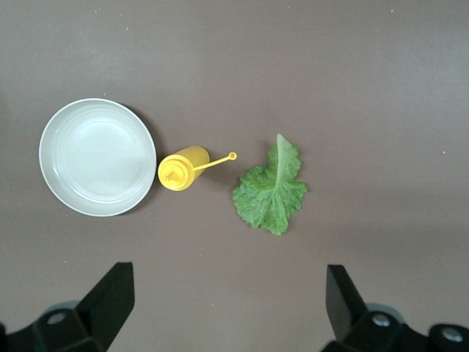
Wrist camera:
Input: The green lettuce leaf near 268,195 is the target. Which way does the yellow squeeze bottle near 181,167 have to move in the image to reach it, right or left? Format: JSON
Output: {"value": "right"}
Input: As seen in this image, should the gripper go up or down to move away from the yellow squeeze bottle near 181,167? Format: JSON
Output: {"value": "down"}
